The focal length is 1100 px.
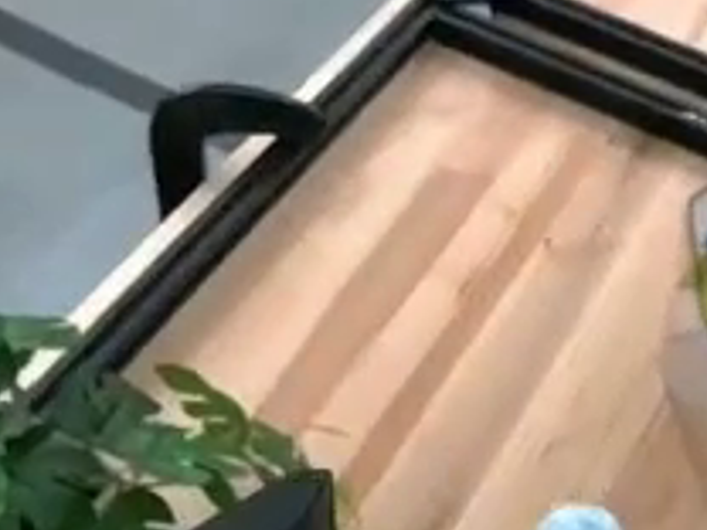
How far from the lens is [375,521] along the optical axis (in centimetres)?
51.6

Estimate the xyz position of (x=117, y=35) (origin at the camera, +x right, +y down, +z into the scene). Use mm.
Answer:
(-404, -401, 2065)

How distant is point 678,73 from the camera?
71.4 cm

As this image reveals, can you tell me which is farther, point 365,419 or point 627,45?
point 627,45

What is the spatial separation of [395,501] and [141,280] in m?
0.176

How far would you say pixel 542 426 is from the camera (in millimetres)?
550

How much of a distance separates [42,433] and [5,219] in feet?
4.613

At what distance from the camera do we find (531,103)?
0.711 meters

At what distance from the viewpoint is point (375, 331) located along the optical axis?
588 millimetres

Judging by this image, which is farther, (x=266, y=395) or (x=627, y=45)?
(x=627, y=45)

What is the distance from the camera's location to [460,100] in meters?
0.711

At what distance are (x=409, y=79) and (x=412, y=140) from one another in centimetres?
5.7

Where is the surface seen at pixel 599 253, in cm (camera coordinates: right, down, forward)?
(14.4, -0.7, 62.8)

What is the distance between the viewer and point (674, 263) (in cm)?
62.4

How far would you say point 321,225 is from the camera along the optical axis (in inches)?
25.06

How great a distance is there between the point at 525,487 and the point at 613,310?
126 millimetres

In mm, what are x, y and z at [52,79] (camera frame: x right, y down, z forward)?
(-493, -308, 1981)

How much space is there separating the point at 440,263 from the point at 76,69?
1.511 m

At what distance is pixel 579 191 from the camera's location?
0.659m

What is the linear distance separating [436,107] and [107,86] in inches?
53.76
